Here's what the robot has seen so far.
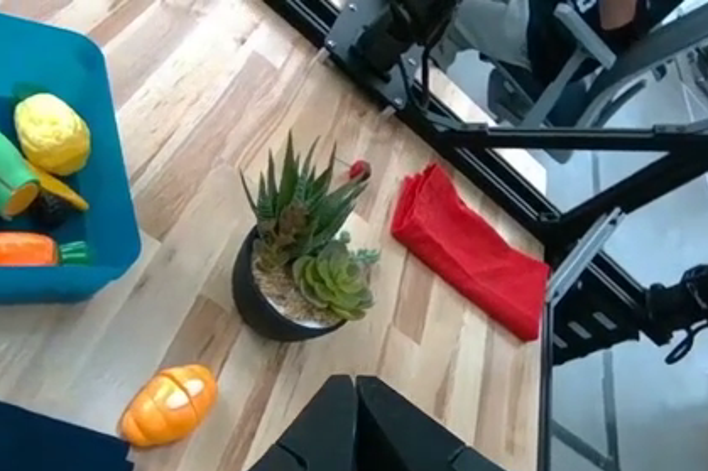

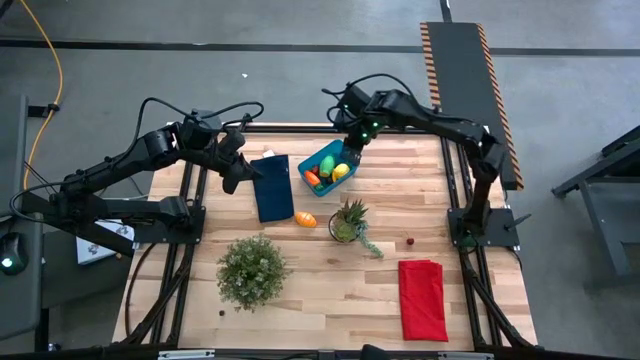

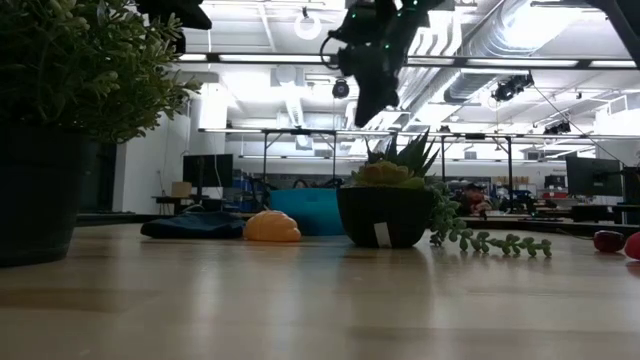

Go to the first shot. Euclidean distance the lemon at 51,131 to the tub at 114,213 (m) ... 0.069
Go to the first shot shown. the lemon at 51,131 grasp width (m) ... 0.044
